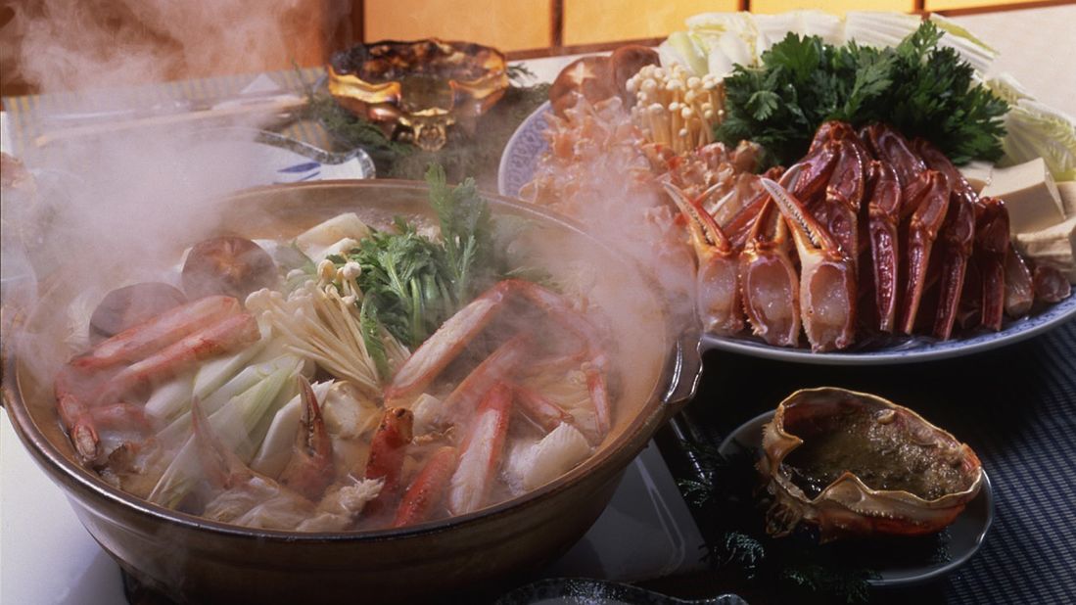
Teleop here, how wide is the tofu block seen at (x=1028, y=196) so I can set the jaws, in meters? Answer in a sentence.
The tofu block seen at (x=1028, y=196) has a width of 0.053 meters.
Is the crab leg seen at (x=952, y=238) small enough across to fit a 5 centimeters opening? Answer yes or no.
Yes
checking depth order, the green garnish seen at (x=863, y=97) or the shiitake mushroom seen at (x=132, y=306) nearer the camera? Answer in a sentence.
In the comparison between the green garnish seen at (x=863, y=97) and the shiitake mushroom seen at (x=132, y=306), the closer to the camera is the shiitake mushroom.
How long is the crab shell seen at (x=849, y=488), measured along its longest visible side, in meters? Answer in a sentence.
The longest measurement of the crab shell seen at (x=849, y=488) is around 0.116 meters.
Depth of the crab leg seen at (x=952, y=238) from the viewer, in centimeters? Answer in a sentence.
From the lens, the crab leg seen at (x=952, y=238) is about 95.5 centimeters away.
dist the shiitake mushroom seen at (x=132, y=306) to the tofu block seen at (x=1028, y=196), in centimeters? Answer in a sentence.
A string stretched from the shiitake mushroom seen at (x=132, y=306) to the tofu block seen at (x=1028, y=196) would measure 59.4 centimeters.
